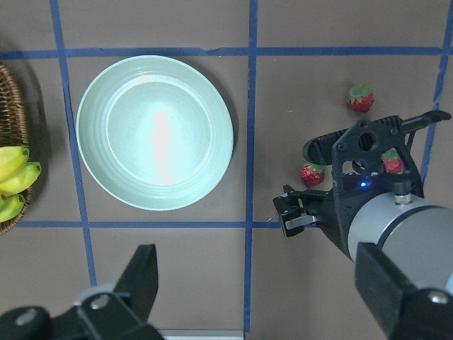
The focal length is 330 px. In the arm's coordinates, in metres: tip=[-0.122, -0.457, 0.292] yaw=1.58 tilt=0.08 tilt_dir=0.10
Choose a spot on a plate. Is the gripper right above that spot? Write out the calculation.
Plate: pixel (153, 125)
Where the gripper would land: (243, 136)
Offset right in the picture ≈ -0.118 m
Offset up in the picture ≈ 0.018 m
Picture right, in the arm's axes = (cos(yaw), sin(yaw)) = (cos(1.58), sin(1.58)) = (-0.009, 1.000)
Picture up, in the arm's axes = (-sin(yaw), cos(yaw)) = (-1.000, -0.009)
Move = offset right × picture right + offset up × picture up = -0.118 × (-0.009, 1.000) + 0.018 × (-1.000, -0.009) = (-0.017, -0.118) m
New position = tip + move = (-0.122, -0.457) + (-0.017, -0.118) = (-0.139, -0.575) m
Distance to move = √((-0.017)² + (-0.118)²) = 0.119 m
Lined up (within 0.02 m)? 0.119 ≥ 0.02, so no
